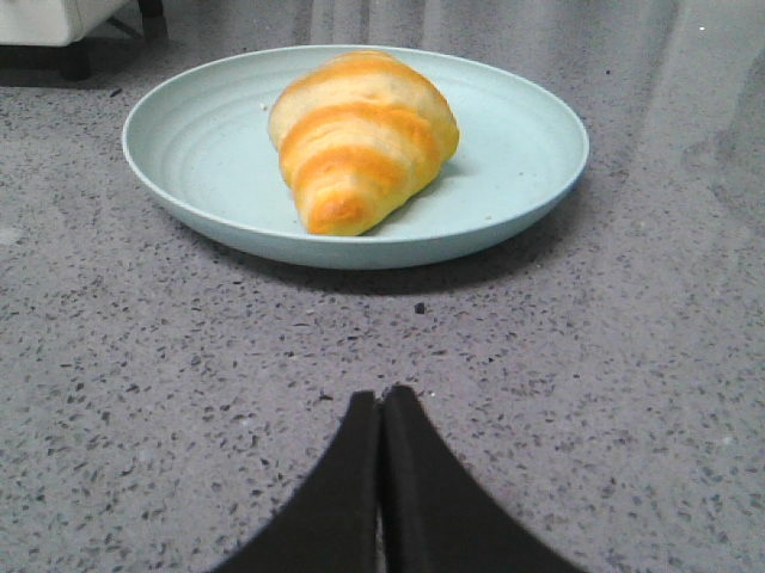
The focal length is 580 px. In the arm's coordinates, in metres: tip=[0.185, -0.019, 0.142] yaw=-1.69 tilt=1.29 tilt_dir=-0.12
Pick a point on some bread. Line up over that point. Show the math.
Bread: pixel (362, 131)
Going straight down, the gripper lands at: (391, 532)
Offset right in the image ≈ -0.007 m
Offset up in the image ≈ 0.141 m
Image right, in the arm's axes = (cos(yaw), sin(yaw)) = (cos(-1.69), sin(-1.69)) = (-0.119, -0.993)
Image up, in the arm's axes = (-sin(yaw), cos(yaw)) = (0.993, -0.119)
Move = offset right · image right + offset up · image up = -0.007 · (-0.119, -0.993) + 0.141 · (0.993, -0.119) = (0.141, -0.010) m
Target = tip + move = (0.185, -0.019) + (0.141, -0.010) = (0.326, -0.029) m
Length of the move = √(0.141² + (-0.010)²) = 0.141 m
Already lined up (within 0.02 m)? 0.141 ≥ 0.02, so no
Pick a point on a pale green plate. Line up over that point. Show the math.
Pale green plate: pixel (195, 136)
Going straight down, the gripper lands at: (391, 532)
Offset right in the image ≈ -0.090 m
Offset up in the image ≈ 0.196 m
Image right, in the arm's axes = (cos(yaw), sin(yaw)) = (cos(-1.69), sin(-1.69)) = (-0.119, -0.993)
Image up, in the arm's axes = (-sin(yaw), cos(yaw)) = (0.993, -0.119)
Move = offset right · image right + offset up · image up = -0.090 · (-0.119, -0.993) + 0.196 · (0.993, -0.119) = (0.205, 0.066) m
Target = tip + move = (0.185, -0.019) + (0.205, 0.066) = (0.390, 0.047) m
Length of the move = √(0.205² + 0.066²) = 0.215 m
Already lined up (within 0.02 m)? 0.215 ≥ 0.02, so no
